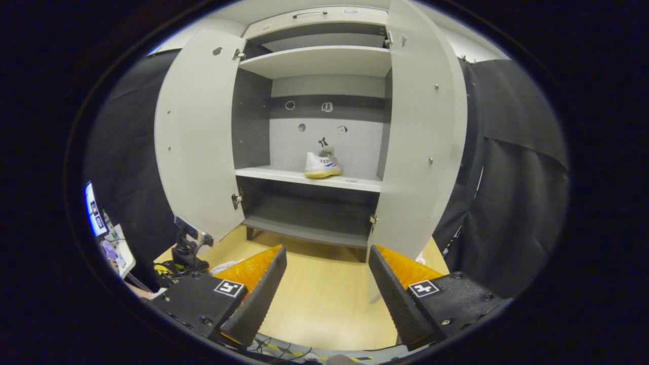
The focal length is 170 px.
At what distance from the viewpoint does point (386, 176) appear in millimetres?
374

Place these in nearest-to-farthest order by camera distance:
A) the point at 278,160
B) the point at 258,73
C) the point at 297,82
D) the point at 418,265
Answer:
the point at 418,265 → the point at 258,73 → the point at 297,82 → the point at 278,160

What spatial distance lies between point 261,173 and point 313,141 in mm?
295

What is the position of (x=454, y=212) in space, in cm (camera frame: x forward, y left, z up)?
(87.7, -91.1, -21.1)

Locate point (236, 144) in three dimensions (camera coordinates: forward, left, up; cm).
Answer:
(46.8, 30.4, 16.2)

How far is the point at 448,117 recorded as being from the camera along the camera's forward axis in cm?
11.3

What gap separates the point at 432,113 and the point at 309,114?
56.9 centimetres

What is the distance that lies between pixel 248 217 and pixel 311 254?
28.9 cm

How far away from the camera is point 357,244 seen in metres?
0.467

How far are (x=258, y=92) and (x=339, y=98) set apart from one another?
33.3 centimetres

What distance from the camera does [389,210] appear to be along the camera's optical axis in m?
0.326

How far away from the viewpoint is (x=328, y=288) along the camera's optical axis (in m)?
0.410

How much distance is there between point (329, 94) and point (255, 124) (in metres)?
0.333

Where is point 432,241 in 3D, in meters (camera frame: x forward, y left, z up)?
(0.603, -0.501, -0.291)

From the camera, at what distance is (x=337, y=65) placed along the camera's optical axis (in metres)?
0.423

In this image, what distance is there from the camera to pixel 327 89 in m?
0.561

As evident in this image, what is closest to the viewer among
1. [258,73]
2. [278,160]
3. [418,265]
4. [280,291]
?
[418,265]

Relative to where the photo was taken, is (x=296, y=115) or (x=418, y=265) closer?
(x=418, y=265)

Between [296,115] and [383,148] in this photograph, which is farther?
[296,115]

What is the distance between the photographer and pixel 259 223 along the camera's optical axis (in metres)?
0.534

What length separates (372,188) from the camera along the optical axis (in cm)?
41.7

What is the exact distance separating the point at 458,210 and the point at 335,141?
1014 millimetres

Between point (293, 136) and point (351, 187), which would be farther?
point (293, 136)
